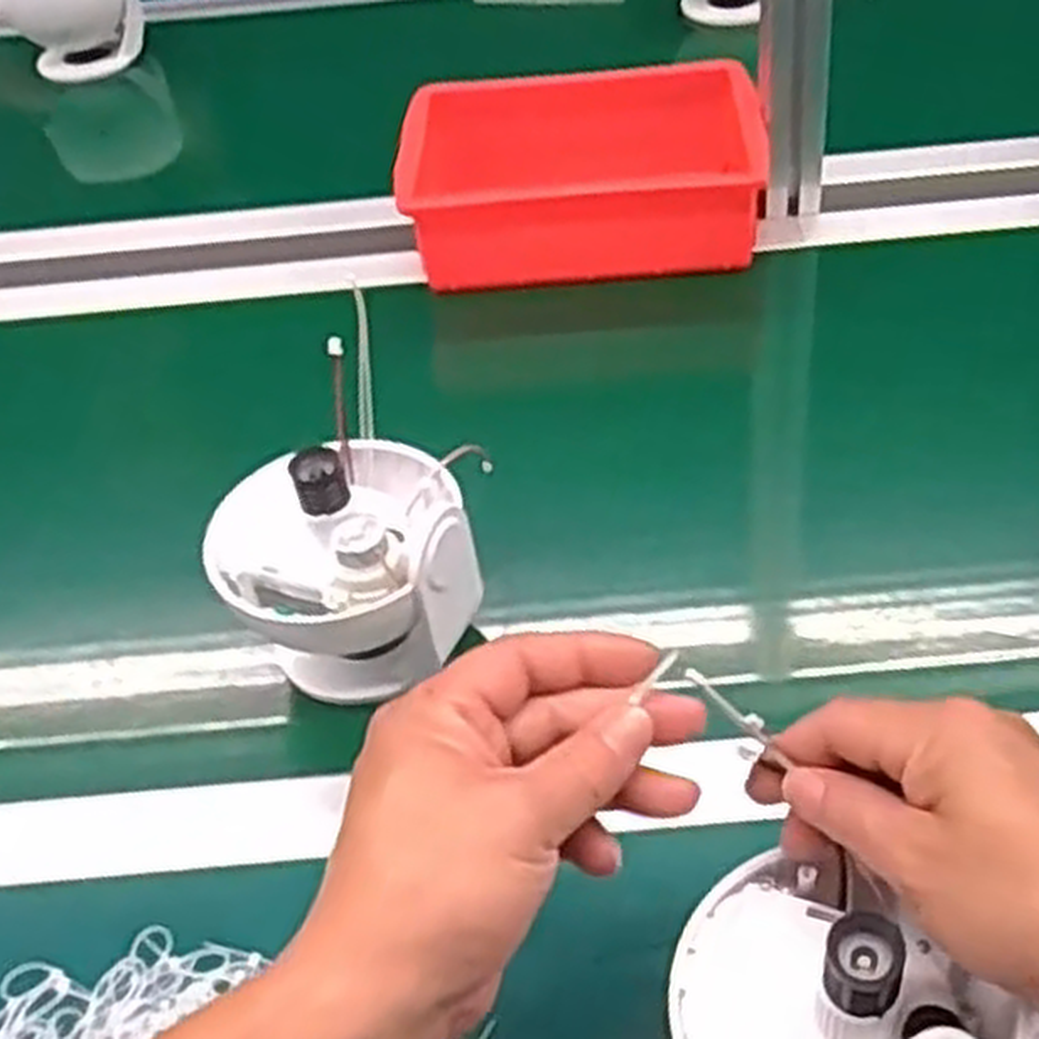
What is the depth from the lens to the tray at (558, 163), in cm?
87.5
